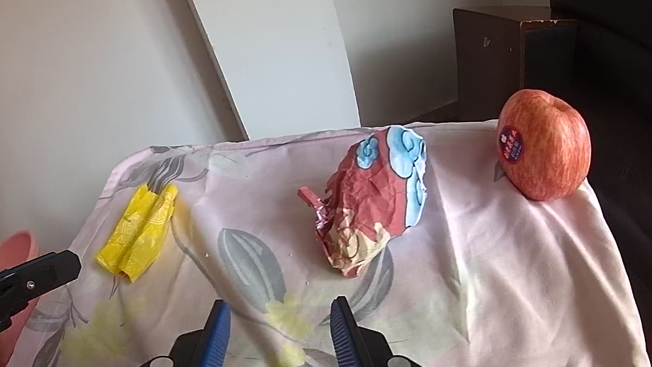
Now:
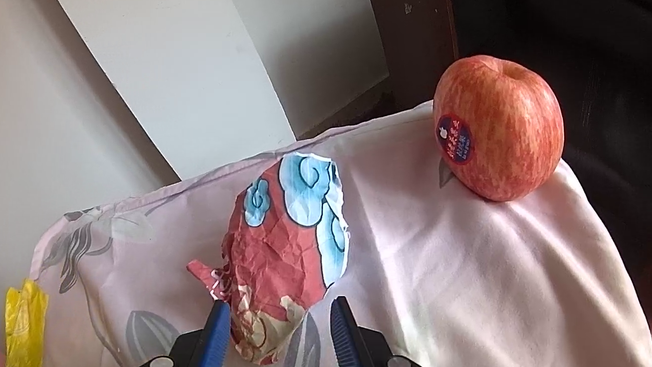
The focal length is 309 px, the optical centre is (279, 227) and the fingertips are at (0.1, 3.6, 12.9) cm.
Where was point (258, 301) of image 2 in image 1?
[357, 222]
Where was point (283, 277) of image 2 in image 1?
[379, 208]
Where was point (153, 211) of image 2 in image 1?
[253, 154]
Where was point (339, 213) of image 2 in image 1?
[421, 178]
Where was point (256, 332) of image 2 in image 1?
[351, 245]
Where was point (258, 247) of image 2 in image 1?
[364, 183]
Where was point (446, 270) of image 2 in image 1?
[491, 237]
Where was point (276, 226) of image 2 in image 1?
[381, 171]
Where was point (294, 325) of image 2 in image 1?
[380, 246]
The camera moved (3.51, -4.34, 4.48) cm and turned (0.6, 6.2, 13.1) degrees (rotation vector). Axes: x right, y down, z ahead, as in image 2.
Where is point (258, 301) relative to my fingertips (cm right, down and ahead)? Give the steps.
Same point in image 1: (357, 222)
Lens distortion: small
Corrected for the turn = (357, 222) rotated by (-0.6, -6.2, -13.1) degrees = (320, 212)
Parallax in y = 212 - 301 = -89 px
Pixels from centre = 212 - 227 = -15 px
Depth = (focal length * move down - pixels from centre * move ahead) / parallax = (309 * (-4.34) - (-15) * 4.48) / (-89) = (-1341.06 - (-67.2)) / (-89) = -1273.86 / (-89) = 14.3 cm
Right of the camera = (x - centre x) * depth / focal length = (258 - 279) * 14.3 / 309 = -1.0 cm
Down from the camera = (y - centre y) * depth / focal length = (301 - 227) * 14.3 / 309 = 3.4 cm
From the fingertips = (right, down, depth) - fingertips = (-1.0, 3.4, 14.3) - (0.1, 3.6, 12.9) = (-1.1, -0.2, 1.4) cm
Between the fingers? maybe
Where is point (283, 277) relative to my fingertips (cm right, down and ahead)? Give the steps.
Same point in image 1: (379, 208)
Lens distortion: small
Corrected for the turn = (379, 208) rotated by (-0.6, -6.2, -13.1) degrees = (337, 194)
Parallax in y = 194 - 277 = -83 px
Pixels from centre = 194 - 227 = -33 px
Depth = (focal length * move down - pixels from centre * move ahead) / parallax = (309 * (-4.34) - (-33) * 4.48) / (-83) = (-1341.06 - (-147.84)) / (-83) = -1193.22 / (-83) = 14.4 cm
Right of the camera = (x - centre x) * depth / focal length = (283 - 279) * 14.4 / 309 = 0.2 cm
Down from the camera = (y - centre y) * depth / focal length = (277 - 227) * 14.4 / 309 = 2.3 cm
From the fingertips = (right, down, depth) - fingertips = (0.2, 2.3, 14.4) - (0.1, 3.6, 12.9) = (0.1, -1.3, 1.5) cm
Between the fingers? no
